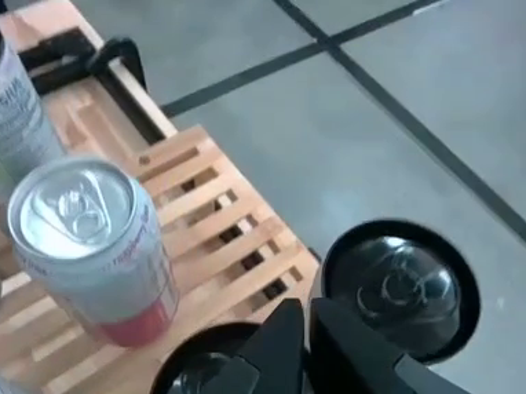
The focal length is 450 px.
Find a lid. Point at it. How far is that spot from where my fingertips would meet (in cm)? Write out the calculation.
Where the fingertips would meet: at (315, 321), depth ≈ 10.9 cm
Lid: at (70, 208), depth ≈ 19.4 cm
Ahead = object depth − fingertip depth = 19.4 − 10.9 = 8.5 cm
Right of the fingertips ≈ -9.8 cm
Down from the fingertips ≈ -3.4 cm
Distance = √(ahead² + right² + down²) = √(8.5² + (-9.8)² + (-3.4)²) = 13.4 cm
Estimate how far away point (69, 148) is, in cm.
56.6
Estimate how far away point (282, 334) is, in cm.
8.3
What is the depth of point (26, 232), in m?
0.19
